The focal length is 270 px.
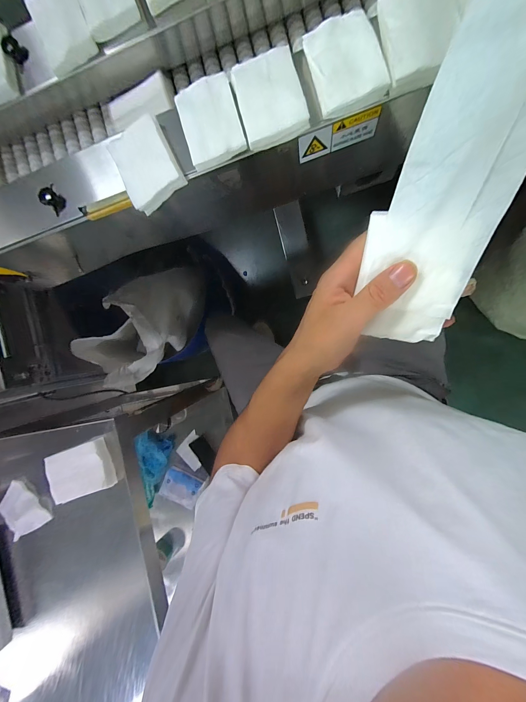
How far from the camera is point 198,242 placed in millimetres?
899

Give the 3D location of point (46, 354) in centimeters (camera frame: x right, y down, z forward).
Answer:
(-72.6, 1.2, 89.8)

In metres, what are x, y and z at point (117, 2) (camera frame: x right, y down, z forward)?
(-0.192, -0.458, 0.352)

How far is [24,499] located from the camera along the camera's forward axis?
16.94 inches

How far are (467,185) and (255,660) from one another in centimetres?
32.2

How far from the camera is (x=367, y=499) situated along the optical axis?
202mm

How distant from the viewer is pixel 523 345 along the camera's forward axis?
116.9 centimetres

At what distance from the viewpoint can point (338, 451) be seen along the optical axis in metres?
0.255

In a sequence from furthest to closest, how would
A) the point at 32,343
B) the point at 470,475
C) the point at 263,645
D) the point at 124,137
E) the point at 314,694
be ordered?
1. the point at 32,343
2. the point at 124,137
3. the point at 470,475
4. the point at 263,645
5. the point at 314,694

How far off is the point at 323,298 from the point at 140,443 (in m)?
0.931

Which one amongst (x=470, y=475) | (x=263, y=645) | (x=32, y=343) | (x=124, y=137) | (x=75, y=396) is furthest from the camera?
(x=75, y=396)

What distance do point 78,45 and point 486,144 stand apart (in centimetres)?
52.4

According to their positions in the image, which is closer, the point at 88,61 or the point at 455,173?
the point at 455,173

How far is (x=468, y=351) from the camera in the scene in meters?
1.404

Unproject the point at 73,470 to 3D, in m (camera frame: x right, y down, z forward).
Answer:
(-0.293, 0.185, 0.414)

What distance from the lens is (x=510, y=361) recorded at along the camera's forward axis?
1236 mm

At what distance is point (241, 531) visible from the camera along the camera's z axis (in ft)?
0.782

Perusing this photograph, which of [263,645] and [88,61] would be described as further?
[88,61]

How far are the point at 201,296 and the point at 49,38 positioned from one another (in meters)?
0.607

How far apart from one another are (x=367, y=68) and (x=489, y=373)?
58.93 inches

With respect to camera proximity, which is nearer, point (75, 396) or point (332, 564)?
point (332, 564)

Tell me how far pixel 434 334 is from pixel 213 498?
29.5 cm

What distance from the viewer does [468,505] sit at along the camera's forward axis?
0.599 ft
